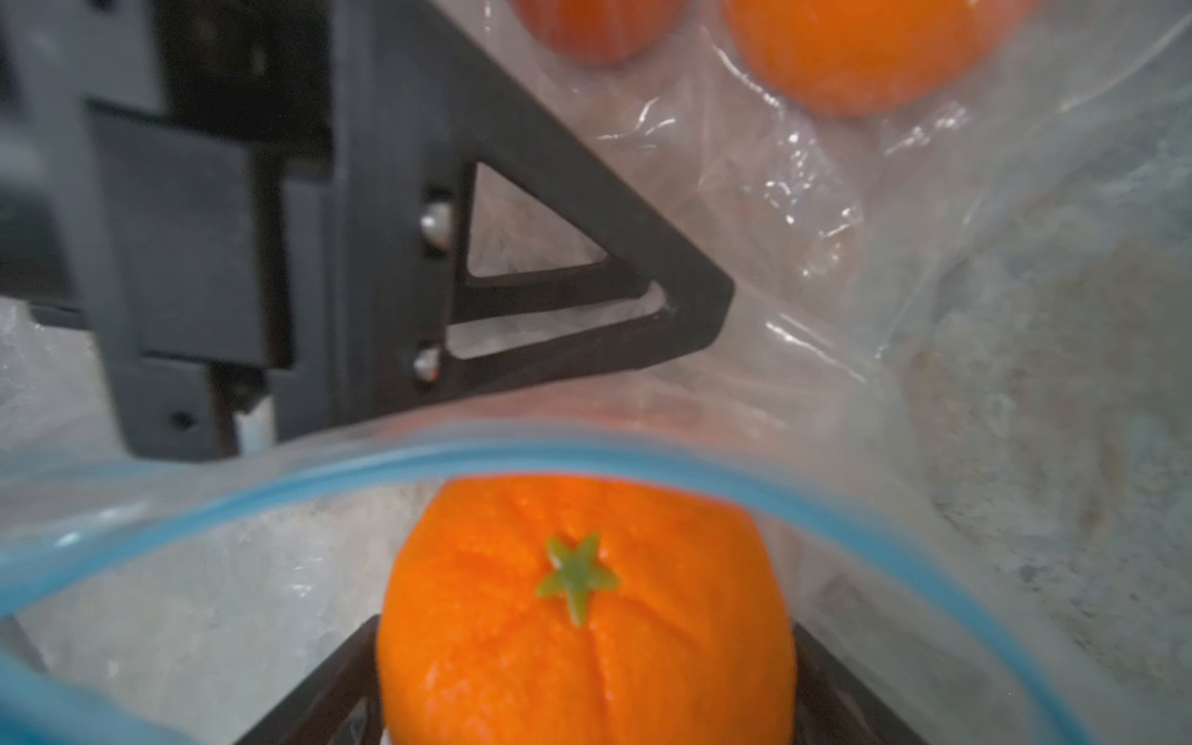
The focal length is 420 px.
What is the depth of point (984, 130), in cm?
12.3
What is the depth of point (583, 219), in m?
0.069
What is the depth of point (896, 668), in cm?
10.5
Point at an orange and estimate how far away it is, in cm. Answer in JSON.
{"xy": [618, 637], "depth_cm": 6.2}
